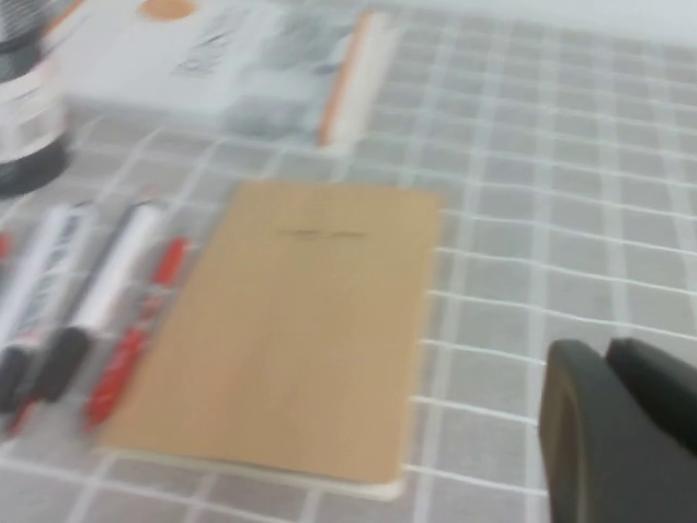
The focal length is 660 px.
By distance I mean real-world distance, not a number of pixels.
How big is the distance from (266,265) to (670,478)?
1.076 feet

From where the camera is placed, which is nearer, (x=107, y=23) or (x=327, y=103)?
(x=327, y=103)

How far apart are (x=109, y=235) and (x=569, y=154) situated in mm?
334

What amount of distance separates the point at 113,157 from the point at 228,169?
83 mm

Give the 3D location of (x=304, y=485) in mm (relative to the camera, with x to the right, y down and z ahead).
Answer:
(-20, 99, 293)

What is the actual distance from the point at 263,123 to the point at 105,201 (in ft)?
0.41

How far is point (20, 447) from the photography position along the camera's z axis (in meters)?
0.30

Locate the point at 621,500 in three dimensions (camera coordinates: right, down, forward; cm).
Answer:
(2.6, 2.3, 6.3)

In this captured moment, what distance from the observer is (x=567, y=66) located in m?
0.61

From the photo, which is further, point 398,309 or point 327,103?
point 327,103

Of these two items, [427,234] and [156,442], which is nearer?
[156,442]

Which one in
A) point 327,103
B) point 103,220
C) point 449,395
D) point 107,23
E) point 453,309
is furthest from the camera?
point 107,23

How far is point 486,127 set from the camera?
1.723 feet

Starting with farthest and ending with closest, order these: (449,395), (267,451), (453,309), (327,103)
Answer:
1. (327,103)
2. (453,309)
3. (449,395)
4. (267,451)

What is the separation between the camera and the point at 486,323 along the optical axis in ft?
1.22

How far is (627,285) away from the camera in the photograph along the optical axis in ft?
1.31

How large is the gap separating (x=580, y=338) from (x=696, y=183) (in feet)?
0.64

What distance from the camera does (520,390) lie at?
339mm

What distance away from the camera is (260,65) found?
0.53m

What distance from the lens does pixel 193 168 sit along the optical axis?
0.47 metres

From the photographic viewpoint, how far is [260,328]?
350mm

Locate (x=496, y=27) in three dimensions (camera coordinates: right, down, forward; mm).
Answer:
(146, -231, 663)

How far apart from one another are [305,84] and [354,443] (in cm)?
31.0
